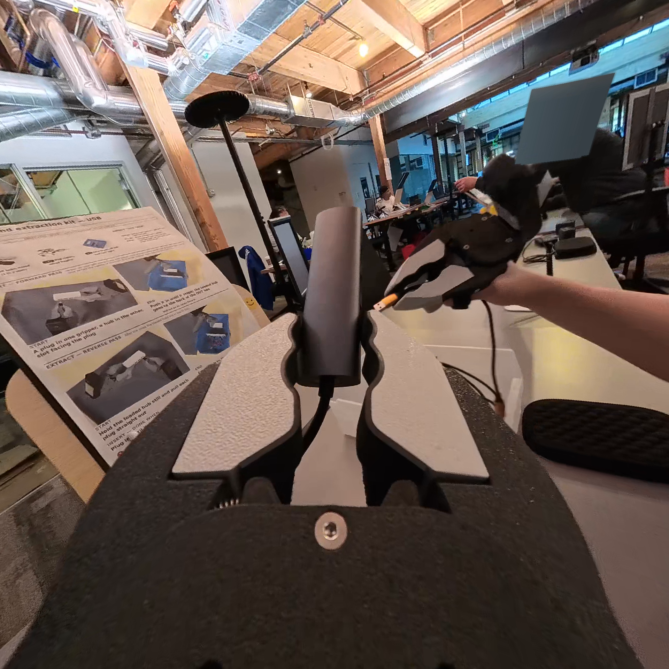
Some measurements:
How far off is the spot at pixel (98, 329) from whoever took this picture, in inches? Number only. 14
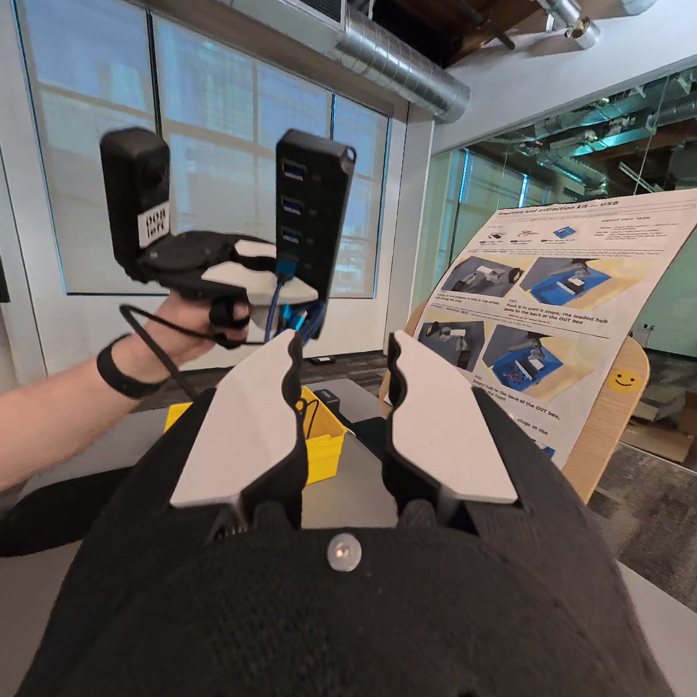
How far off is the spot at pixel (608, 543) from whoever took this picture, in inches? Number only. 51
